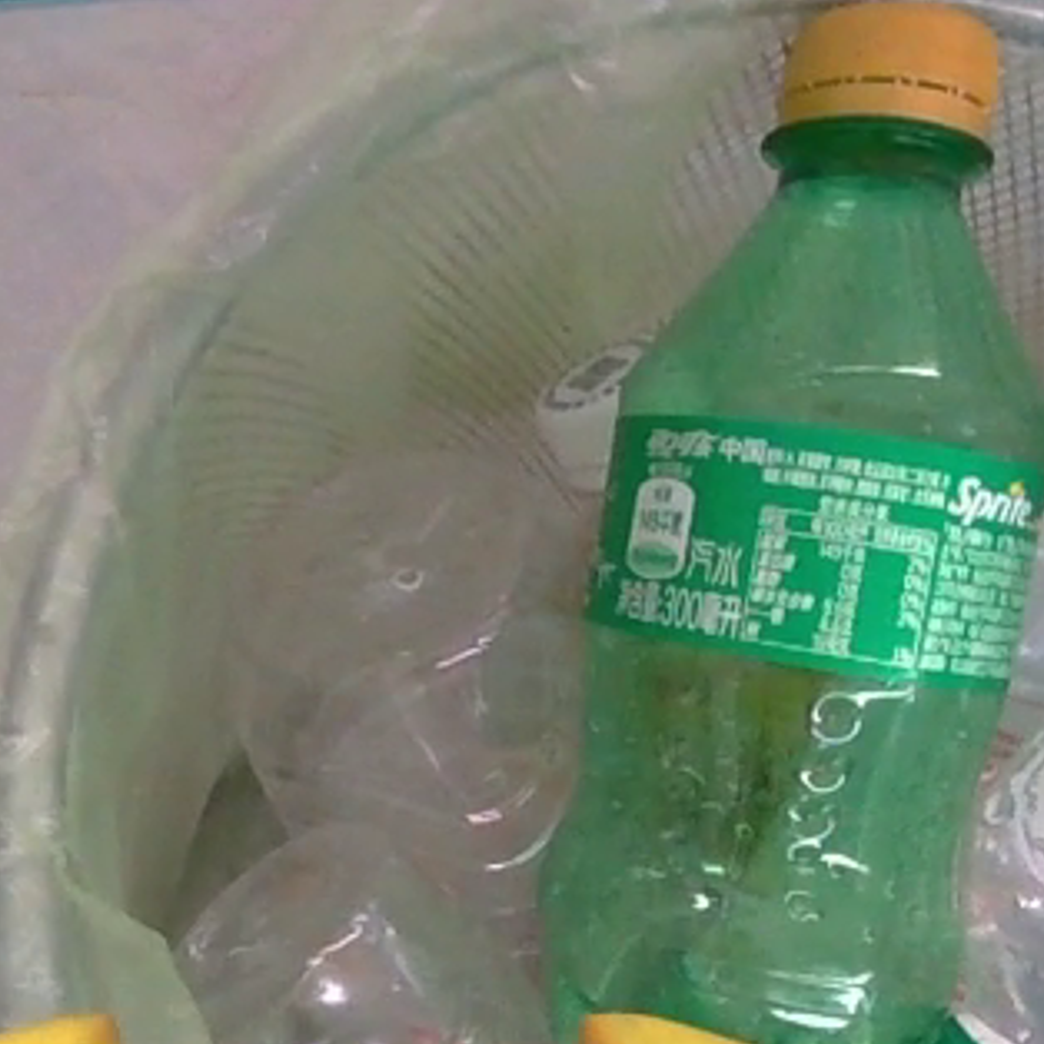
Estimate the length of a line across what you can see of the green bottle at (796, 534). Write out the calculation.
True size ~ 5.8 cm
Edges: (607, 503), (1030, 573)
Size in pixels = sqrt((1030 - 607)**2 + (573 - 503)**2) = 429 px
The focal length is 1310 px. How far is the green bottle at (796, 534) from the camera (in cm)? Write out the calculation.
Distance = focal length * true size / size in pixels = 1310 * 5.8 / 429 = 17.7 cm
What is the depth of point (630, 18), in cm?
17.8
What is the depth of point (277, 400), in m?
0.188
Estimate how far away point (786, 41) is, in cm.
19.3
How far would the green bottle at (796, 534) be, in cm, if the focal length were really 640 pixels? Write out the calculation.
Distance = focal length * true size / size in pixels = 640 * 5.8 / 429 = 8.7 cm
